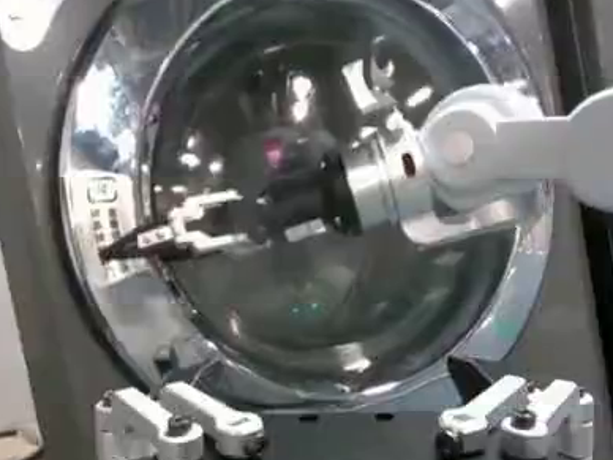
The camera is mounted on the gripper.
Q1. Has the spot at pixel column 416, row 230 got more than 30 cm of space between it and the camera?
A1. Yes.

